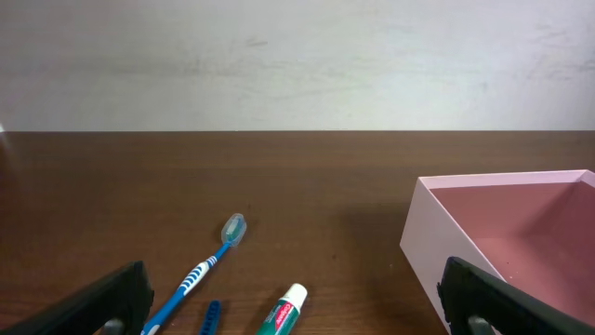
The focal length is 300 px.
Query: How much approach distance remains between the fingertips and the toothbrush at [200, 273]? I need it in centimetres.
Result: 14.5 cm
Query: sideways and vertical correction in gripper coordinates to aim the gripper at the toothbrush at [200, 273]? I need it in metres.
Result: 0.094 m left, then 0.147 m down
